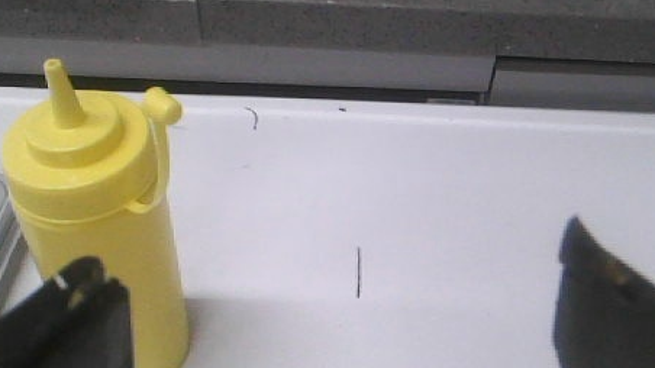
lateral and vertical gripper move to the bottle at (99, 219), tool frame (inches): left by 3.7; down by 2.8
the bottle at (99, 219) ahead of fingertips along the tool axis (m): 0.153
